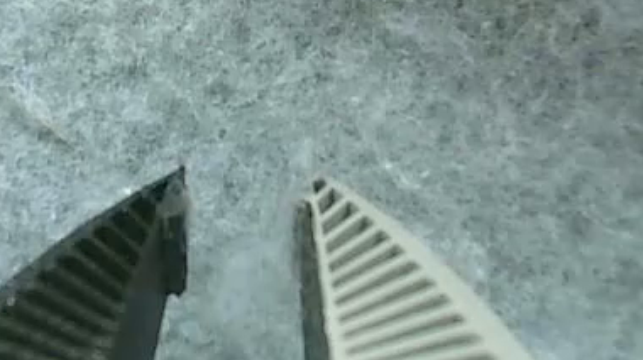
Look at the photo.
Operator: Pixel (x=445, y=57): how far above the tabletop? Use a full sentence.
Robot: Relative to the tabletop, the height of pixel (x=445, y=57) is 0.0 inches.
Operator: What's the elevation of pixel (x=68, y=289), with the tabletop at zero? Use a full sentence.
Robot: Pixel (x=68, y=289) is 1.6 inches above the tabletop.
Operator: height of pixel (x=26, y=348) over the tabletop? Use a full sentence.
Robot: Relative to the tabletop, the height of pixel (x=26, y=348) is 2.0 inches.
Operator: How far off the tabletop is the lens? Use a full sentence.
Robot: The camera is 5.4 inches above the tabletop.
